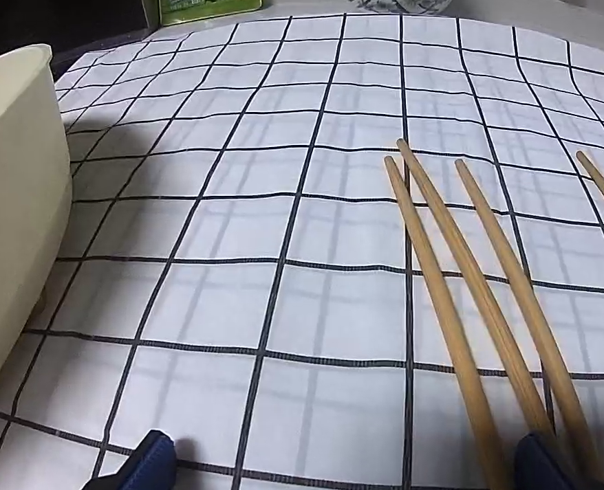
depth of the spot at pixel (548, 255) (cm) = 14.8
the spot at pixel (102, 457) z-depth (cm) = 10.8
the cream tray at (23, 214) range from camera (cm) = 13.1
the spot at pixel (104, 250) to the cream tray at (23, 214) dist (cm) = 4.7
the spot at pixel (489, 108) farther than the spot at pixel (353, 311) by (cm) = 9.5
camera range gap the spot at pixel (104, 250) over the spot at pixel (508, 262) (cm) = 3.1
